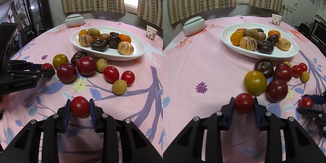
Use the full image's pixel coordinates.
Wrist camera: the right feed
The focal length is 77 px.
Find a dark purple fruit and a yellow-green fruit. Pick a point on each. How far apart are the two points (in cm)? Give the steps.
Dark purple fruit: at (264, 68), depth ≈ 14.8 cm
Yellow-green fruit: at (255, 82), depth ≈ 11.3 cm
Difference in the image plane ≈ 3.6 cm
Depth difference = 14.8 - 11.3 = 3.5 cm
Straight-line distance = √(difference in the image plane² + depth difference²) = √(3.6² + 3.5²) = 5.0 cm
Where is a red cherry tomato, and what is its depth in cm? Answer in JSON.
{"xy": [244, 105], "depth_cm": 10.1}
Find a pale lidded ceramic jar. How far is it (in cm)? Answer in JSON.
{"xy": [194, 26], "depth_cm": 25.9}
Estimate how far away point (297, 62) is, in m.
0.193
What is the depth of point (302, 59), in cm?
20.6
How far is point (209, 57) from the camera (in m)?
0.182
